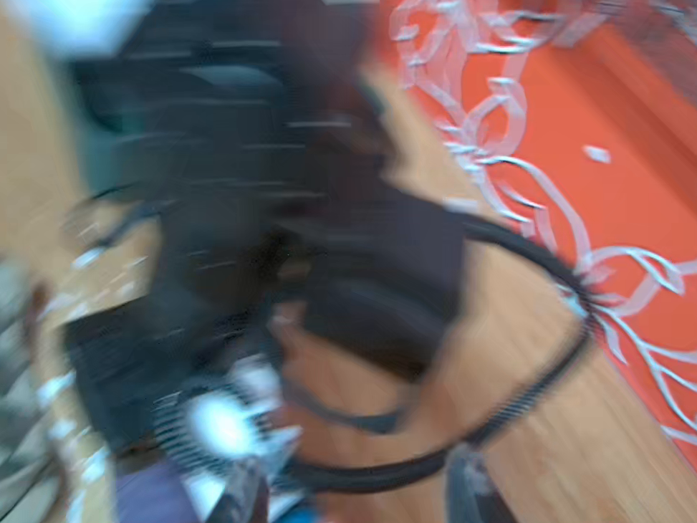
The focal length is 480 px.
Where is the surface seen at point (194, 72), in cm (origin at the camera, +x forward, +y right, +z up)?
(11.3, -3.7, 4.3)

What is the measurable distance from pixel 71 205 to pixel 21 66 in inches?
6.22

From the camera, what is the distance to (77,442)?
31.6 centimetres

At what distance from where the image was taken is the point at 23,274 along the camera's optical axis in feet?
1.10

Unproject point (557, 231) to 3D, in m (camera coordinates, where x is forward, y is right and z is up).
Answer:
(0.616, 0.272, 0.039)

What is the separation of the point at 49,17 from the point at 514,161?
609 millimetres

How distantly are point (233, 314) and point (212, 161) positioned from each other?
0.251 ft

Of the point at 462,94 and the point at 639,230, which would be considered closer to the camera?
the point at 639,230

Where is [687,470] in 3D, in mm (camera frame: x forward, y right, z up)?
(532, 363, -206)

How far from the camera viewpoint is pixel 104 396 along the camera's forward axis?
215 mm

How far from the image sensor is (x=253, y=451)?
0.21 m

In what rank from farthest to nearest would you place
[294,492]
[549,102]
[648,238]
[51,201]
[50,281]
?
[549,102]
[648,238]
[51,201]
[50,281]
[294,492]

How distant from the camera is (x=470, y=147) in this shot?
0.69 m

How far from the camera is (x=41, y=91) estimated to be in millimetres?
433

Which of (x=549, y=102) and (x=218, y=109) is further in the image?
(x=549, y=102)

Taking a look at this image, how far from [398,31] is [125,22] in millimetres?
701

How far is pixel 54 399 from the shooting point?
322 mm

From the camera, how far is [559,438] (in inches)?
18.94

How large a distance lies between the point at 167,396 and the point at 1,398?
156 millimetres

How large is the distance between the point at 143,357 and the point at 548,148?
54.2cm

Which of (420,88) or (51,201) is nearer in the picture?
(51,201)

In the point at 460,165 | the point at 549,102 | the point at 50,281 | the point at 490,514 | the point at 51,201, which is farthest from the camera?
the point at 460,165

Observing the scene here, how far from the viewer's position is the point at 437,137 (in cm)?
67.5
